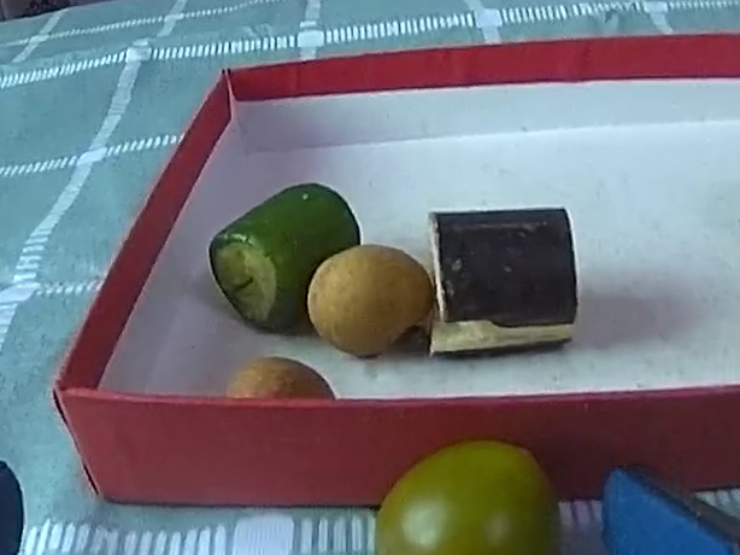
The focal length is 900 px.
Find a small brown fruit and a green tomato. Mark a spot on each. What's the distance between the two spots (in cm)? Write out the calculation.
Small brown fruit: pixel (371, 296), depth ~ 21.7 cm
Green tomato: pixel (464, 530), depth ~ 14.6 cm
Gap in the image plane ~ 3.8 cm
Depth gap = 21.7 - 14.6 = 7.1 cm
Straight-line distance = sqrt(gap in the image plane**2 + depth gap**2) = sqrt(3.8**2 + 7.1**2) = 8.1 cm
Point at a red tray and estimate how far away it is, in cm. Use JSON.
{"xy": [679, 339], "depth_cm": 21.8}
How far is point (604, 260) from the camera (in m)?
0.252
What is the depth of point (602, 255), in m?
0.253
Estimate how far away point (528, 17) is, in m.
0.437
